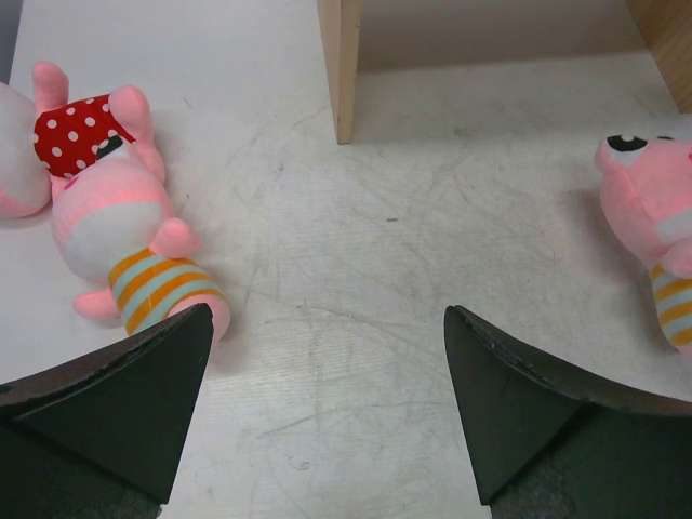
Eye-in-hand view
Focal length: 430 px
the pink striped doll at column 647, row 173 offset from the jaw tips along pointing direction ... 18.6 centimeters.
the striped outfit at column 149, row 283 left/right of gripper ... Left.
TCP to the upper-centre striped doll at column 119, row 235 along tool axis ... 12.9 centimeters.
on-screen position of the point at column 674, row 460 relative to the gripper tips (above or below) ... Below.
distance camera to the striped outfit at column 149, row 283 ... 30.9 centimeters.
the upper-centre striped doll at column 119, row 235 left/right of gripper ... Left.
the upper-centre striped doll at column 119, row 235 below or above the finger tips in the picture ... Above.
